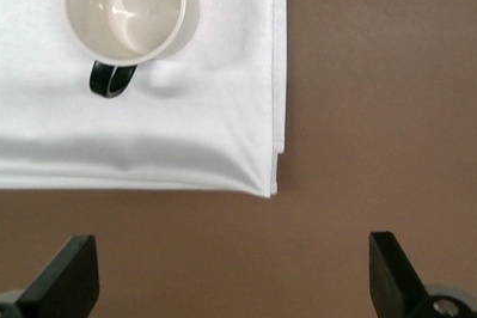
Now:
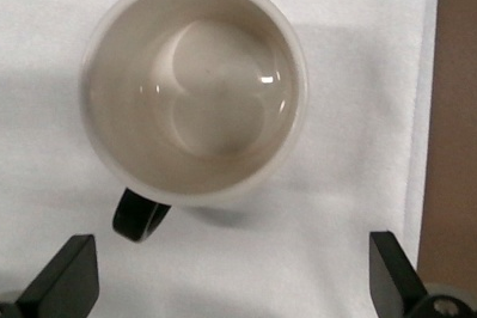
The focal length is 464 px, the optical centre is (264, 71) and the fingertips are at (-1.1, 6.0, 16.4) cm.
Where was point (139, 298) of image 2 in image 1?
[115, 144]
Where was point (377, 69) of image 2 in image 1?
out of view
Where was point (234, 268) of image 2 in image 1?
[174, 122]
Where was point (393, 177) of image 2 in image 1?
[261, 53]
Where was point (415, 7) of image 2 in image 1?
out of view
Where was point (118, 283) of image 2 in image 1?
[101, 137]
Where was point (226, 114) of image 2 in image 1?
[157, 26]
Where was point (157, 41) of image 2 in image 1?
out of view
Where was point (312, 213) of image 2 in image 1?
[218, 83]
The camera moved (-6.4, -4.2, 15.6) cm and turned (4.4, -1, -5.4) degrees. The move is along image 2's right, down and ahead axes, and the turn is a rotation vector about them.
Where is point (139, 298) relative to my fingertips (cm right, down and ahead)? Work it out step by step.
Same point in image 1: (115, 144)
Lens distortion: small
With the camera's turn undone = (115, 144) rotated by (-4.4, 1, 5.4) degrees = (114, 166)
Parallax in y = 166 - 298 = -132 px
Pixels from centre = 166 - 71 = 95 px
Depth = (focal length × move down - pixels from centre × move ahead) / parallax = (464 × (-4.2) - 95 × 15.6) / (-132) = (-1948.8 - 1482) / (-132) = -3430.8 / (-132) = 26.0 cm
Right of the camera = (x - centre x) × depth / focal length = (139 - 264) × 26.0 / 464 = -7.0 cm
Down from the camera = (y - centre y) × depth / focal length = (298 - 71) × 26.0 / 464 = 12.7 cm
From the fingertips = (right, down, depth) - fingertips = (-7.0, 12.7, 26.0) - (-1.1, 6.0, 16.4) = (-5.9, 6.7, 9.6) cm
Between the fingers? no
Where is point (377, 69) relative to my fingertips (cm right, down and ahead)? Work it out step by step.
Same point in image 1: out of view, so can't triangulate
Depth ≈ 26.3 cm
Right of the camera = (x - centre x) × depth / focal length = (377 - 264) × 26.3 / 464 = 6.4 cm
Down from the camera = (y - centre y) × depth / focal length = (69 - 71) × 26.3 / 464 = -0.1 cm
From the fingertips = (right, down, depth) - fingertips = (6.4, -0.1, 26.3) - (-1.1, 6.0, 16.4) = (7.5, -6.1, 9.9) cm
Between the fingers? no
